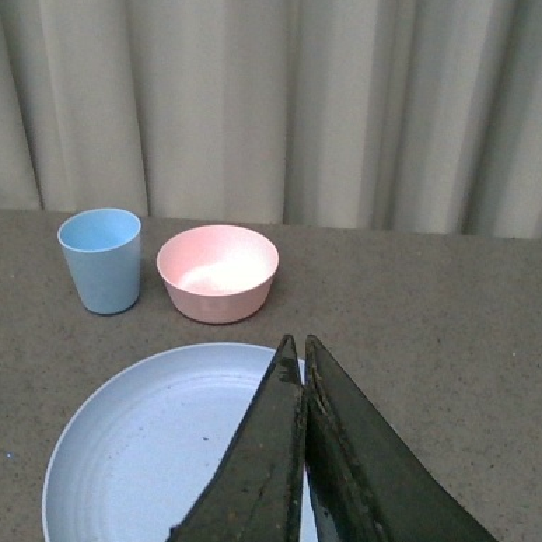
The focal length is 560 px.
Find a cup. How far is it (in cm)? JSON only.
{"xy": [112, 285], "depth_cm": 53.0}
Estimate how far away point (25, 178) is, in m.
0.717
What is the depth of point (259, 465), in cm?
6.8
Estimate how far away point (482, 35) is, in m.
0.565
